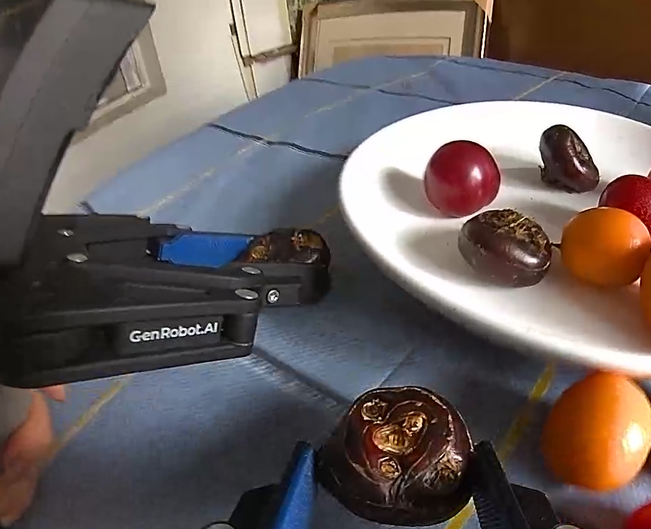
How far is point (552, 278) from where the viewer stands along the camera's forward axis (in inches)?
6.75

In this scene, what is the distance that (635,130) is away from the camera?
0.249 metres

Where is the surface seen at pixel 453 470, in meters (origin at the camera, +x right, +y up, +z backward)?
(0.031, -0.051, -0.096)

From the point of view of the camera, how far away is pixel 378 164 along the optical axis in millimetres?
248

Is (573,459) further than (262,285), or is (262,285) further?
(262,285)

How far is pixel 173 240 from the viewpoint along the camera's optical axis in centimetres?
19.2

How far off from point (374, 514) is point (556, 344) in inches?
2.74

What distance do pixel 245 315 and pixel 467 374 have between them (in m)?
0.087

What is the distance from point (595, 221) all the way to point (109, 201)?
0.384 m

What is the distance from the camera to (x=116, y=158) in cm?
115.1

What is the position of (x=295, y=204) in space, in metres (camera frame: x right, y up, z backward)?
(-0.020, 0.040, -0.286)

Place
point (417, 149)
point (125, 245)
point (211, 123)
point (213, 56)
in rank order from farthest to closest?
point (213, 56), point (211, 123), point (417, 149), point (125, 245)

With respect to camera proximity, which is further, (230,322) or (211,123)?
(211,123)

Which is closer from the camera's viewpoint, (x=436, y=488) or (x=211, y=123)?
(x=436, y=488)

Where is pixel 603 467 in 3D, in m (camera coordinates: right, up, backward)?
(0.076, -0.054, -0.092)

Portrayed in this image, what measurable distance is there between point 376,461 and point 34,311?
92 millimetres

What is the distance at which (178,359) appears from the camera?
11.3 centimetres

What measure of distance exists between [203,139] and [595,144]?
0.371m

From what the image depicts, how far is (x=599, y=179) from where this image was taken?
222 mm

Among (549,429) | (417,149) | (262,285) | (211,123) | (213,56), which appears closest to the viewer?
(549,429)

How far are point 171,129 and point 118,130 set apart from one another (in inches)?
7.01

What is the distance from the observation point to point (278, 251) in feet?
0.655

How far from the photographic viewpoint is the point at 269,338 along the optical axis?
0.192 metres
